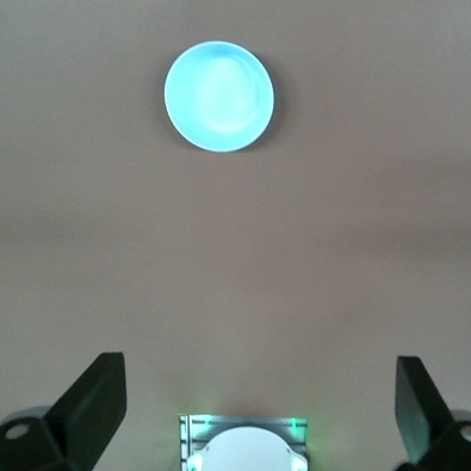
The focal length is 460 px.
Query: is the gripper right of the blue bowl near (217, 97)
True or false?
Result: true
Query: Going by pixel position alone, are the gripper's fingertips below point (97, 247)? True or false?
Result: True.
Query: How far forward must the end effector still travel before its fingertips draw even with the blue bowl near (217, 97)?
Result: 40.2 cm from the fingertips.
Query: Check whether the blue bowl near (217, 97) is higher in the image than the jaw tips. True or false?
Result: True.
